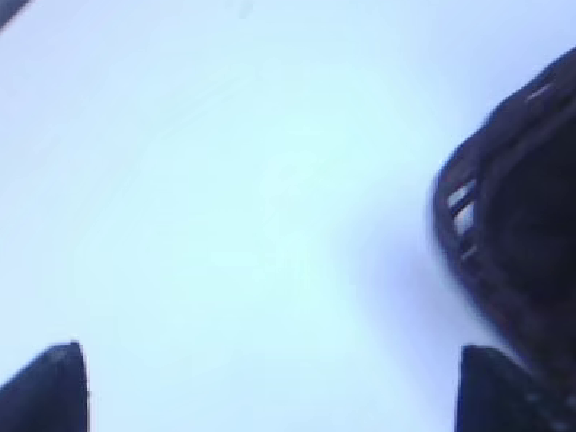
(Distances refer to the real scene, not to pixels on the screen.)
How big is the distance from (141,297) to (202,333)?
1.41 inches

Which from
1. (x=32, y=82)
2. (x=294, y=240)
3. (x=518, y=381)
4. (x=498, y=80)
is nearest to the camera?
(x=518, y=381)

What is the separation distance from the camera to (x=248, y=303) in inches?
12.97

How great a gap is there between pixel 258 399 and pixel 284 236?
0.250 feet

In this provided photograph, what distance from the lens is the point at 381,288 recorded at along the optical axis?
312 millimetres

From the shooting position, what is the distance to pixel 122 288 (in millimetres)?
348

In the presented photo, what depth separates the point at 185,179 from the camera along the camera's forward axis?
337mm

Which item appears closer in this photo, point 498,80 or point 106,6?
point 498,80

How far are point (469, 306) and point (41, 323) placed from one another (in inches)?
8.29

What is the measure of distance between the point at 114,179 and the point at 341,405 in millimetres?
152

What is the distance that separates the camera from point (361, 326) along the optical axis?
31.5 centimetres

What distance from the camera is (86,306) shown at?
35.4 cm

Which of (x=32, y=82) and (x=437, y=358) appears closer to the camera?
(x=437, y=358)

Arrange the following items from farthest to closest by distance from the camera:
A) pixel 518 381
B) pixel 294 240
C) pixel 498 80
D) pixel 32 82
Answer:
pixel 32 82
pixel 294 240
pixel 498 80
pixel 518 381

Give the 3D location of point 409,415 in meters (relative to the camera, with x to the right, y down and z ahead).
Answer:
(0.052, 0.085, 0.310)

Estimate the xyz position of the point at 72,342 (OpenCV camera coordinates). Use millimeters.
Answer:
(-108, 64, 356)

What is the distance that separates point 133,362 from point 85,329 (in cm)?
3.1

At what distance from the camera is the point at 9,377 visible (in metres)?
0.368

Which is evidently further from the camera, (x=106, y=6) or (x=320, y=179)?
(x=106, y=6)

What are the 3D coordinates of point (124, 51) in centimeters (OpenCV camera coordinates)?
(-8.0, -8.0, 34.5)

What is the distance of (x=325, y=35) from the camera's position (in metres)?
0.316

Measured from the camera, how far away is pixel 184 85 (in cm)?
33.6
